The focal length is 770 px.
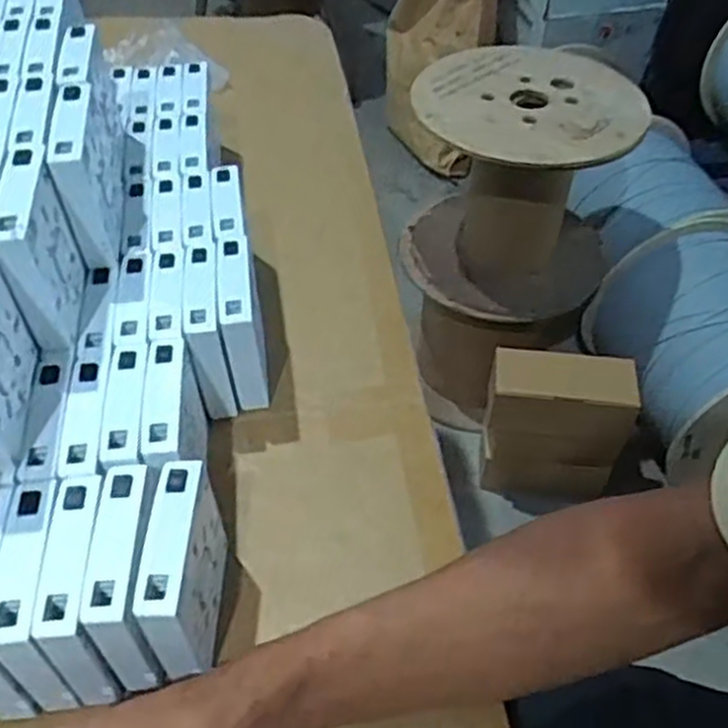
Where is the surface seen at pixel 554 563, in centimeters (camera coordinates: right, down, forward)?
(9.6, 10.0, 38.7)

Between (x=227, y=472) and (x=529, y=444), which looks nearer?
(x=227, y=472)

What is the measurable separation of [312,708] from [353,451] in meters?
0.187

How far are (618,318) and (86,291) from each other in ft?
3.208

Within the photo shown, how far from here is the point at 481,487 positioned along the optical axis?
1341 mm

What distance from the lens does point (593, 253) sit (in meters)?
1.331

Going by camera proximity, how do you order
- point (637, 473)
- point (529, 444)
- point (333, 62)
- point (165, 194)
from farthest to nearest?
point (637, 473) → point (529, 444) → point (333, 62) → point (165, 194)

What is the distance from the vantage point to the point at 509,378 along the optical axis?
45.10 inches

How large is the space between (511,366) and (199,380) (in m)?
0.730

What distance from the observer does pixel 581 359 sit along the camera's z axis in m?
1.166

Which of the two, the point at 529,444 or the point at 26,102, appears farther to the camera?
the point at 529,444

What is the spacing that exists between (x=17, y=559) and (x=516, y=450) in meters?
0.949

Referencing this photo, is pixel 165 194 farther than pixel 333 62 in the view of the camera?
No

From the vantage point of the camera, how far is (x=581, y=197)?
142.5 centimetres

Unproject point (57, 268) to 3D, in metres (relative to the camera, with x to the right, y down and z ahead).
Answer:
(-0.181, -0.056, 0.456)

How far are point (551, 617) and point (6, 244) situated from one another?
1.092 ft

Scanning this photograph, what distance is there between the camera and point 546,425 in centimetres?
117.9

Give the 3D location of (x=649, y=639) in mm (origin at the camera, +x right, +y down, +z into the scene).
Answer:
(144, 139, 391)

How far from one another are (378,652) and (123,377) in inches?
8.33

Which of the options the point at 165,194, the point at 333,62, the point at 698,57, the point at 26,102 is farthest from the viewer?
the point at 698,57

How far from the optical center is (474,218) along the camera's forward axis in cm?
121.1

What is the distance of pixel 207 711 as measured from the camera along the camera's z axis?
325 mm

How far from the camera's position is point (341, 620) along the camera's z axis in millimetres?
369
